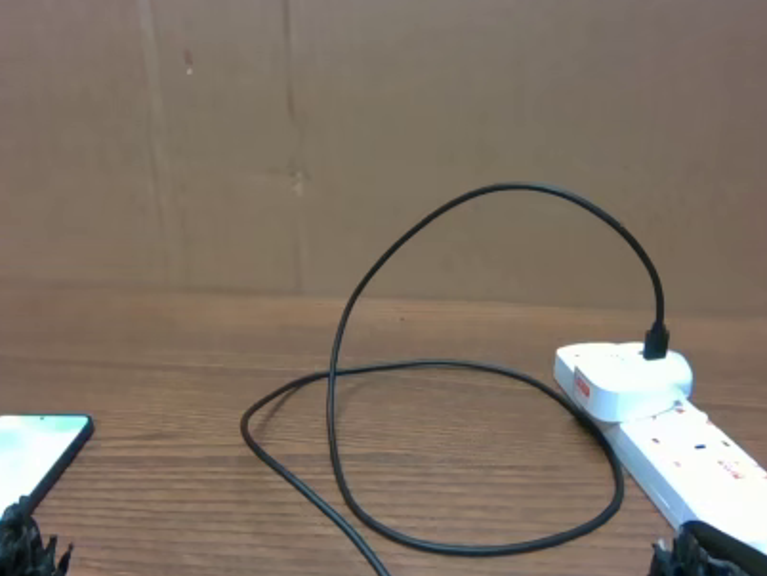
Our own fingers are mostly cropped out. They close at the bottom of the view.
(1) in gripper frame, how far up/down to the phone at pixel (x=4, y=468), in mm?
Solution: Shift 174 mm down.
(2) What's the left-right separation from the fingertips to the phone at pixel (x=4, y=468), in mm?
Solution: From here, 233 mm to the left.
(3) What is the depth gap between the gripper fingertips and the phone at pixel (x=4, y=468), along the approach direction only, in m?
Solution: Close to 0.243 m.
